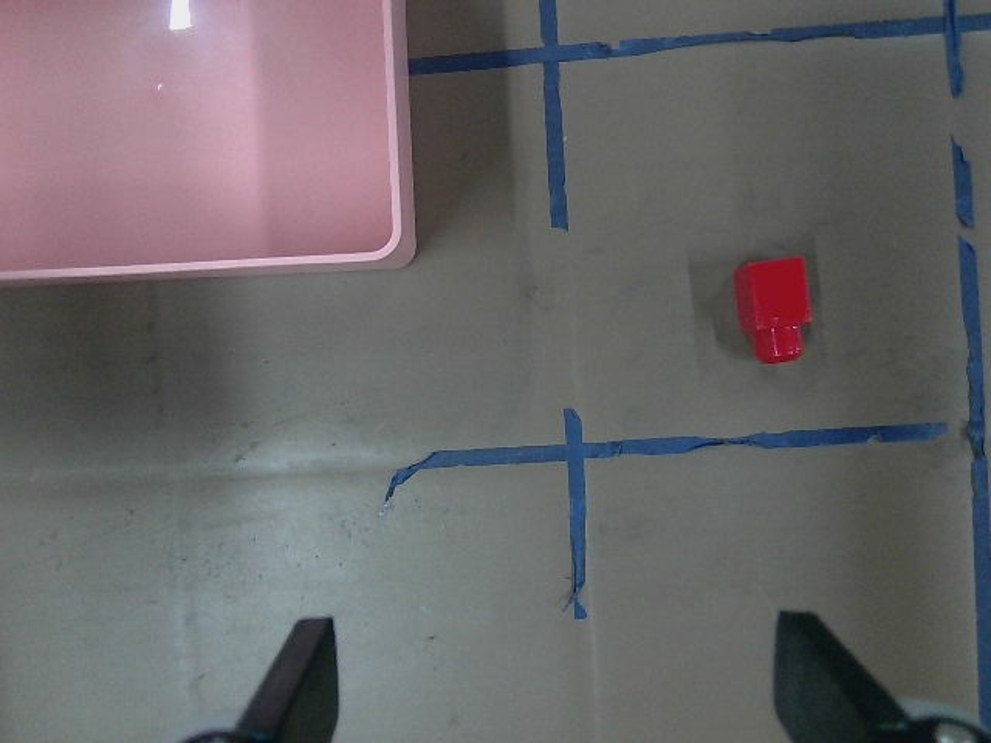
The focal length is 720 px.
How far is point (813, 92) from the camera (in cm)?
42.4
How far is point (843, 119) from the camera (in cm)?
42.4
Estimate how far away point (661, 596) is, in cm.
43.4
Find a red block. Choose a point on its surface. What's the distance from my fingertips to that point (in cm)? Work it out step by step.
Where the fingertips would meet: pixel (551, 630), depth ≈ 16.0 cm
Red block: pixel (771, 307), depth ≈ 39.7 cm
Forward = object depth - fingertip depth = 39.7 - 16.0 = 23.7 cm
Right of the fingertips ≈ 13.9 cm
Down from the fingertips ≈ -9.3 cm
Straight-line distance = sqrt(forward^2 + right^2 + down^2) = sqrt(23.7^2 + 13.9^2 + (-9.3)^2) = 29.0 cm
